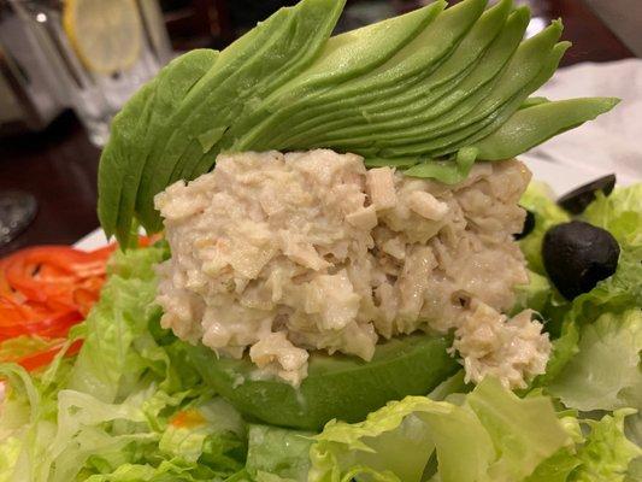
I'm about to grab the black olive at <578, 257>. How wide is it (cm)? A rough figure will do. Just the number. 2
